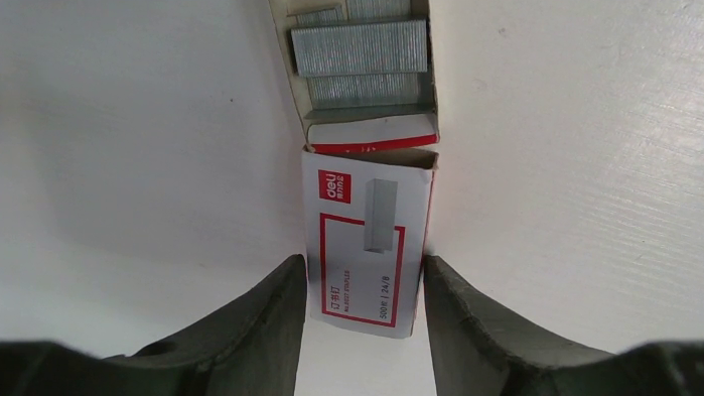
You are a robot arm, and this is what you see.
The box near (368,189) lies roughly 3 centimeters from the fingertips.
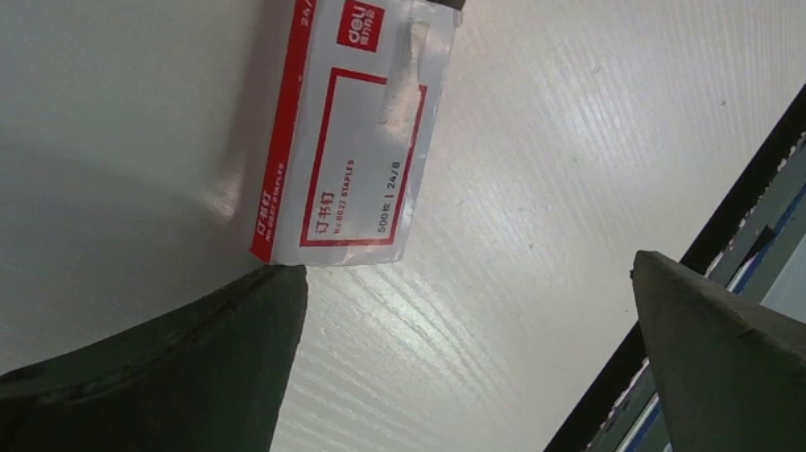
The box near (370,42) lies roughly 6 centimeters from the fingertips.
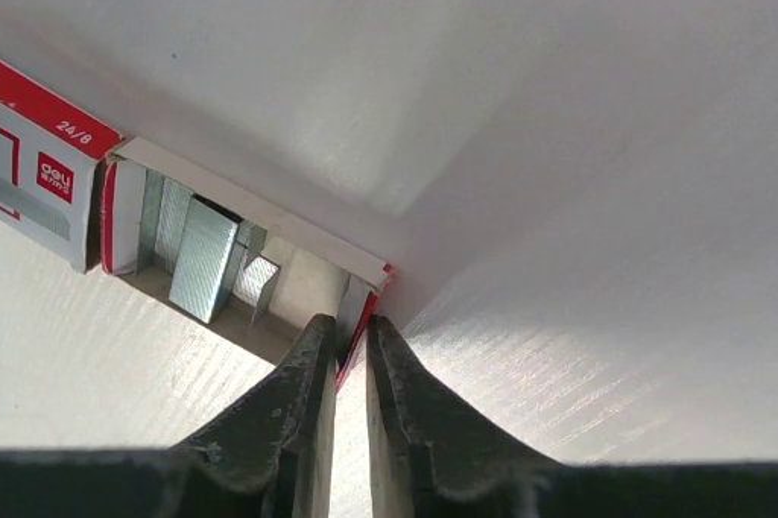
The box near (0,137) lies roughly 9 centimeters from the fingertips.
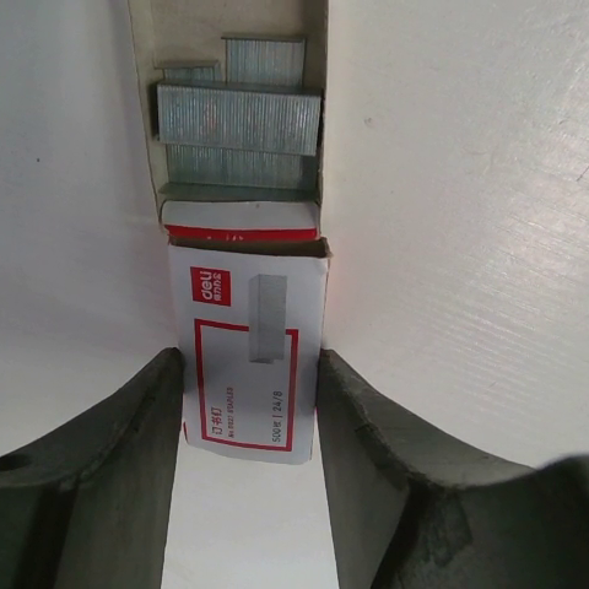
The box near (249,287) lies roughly 3 centimeters from the fingertips.
